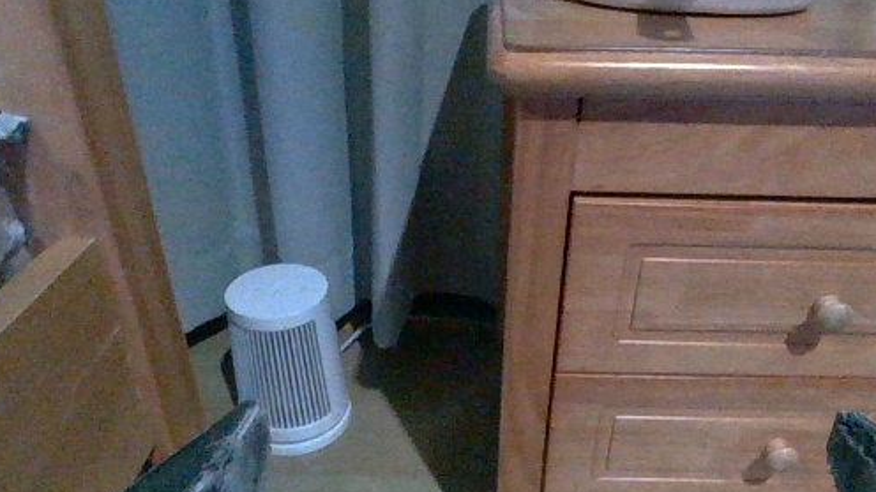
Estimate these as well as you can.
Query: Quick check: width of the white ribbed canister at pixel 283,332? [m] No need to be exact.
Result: My estimate is 0.11 m.
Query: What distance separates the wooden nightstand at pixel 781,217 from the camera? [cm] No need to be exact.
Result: 45 cm, roughly.
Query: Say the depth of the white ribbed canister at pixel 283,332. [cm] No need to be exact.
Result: Somewhere near 74 cm.
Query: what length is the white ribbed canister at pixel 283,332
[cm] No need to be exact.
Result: It's 22 cm long.
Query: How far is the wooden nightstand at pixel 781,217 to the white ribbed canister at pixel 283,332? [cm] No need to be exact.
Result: About 50 cm.
